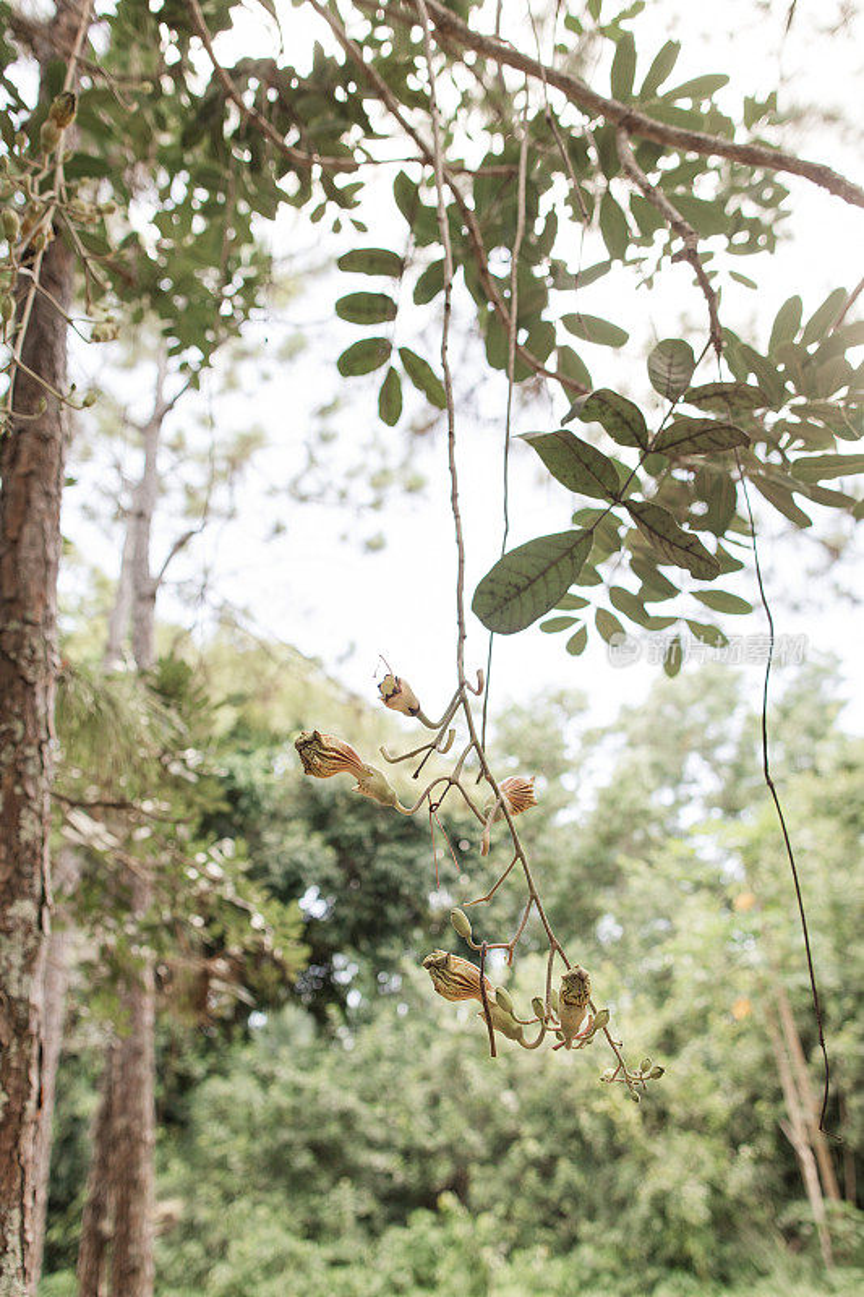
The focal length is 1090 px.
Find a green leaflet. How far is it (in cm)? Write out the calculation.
Location: (529, 581)
Edges: (482, 621), (589, 534)
Apparent size = sqrt((589 - 482)**2 + (621 - 534)**2) = 138 px
Real size ~ 12.8 cm
Depth = focal length * real size / apparent size = 1090 * 12.8 / 138 = 101.1 cm
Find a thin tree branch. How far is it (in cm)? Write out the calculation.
Location: (678, 231)
Edges: (620, 127), (722, 352)
Apparent size = sqrt((722 - 620)**2 + (352 - 127)**2) = 247 px
Real size ~ 28.2 cm
Depth = focal length * real size / apparent size = 1090 * 28.2 / 247 = 124.4 cm
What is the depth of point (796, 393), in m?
1.308
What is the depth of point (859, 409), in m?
1.287
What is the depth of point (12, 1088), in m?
1.505
